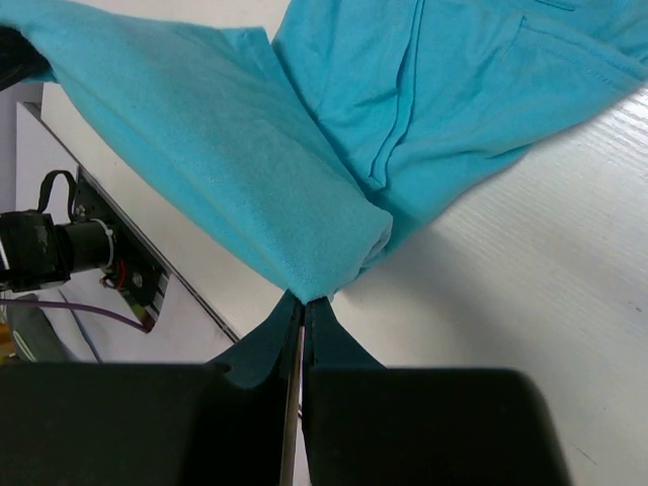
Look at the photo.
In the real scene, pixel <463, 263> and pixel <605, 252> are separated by 79 mm, point to point.
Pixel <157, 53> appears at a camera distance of 175 mm.
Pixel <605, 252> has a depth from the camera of 216 mm.
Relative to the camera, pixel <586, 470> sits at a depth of 241 mm.
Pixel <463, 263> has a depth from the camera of 264 mm.
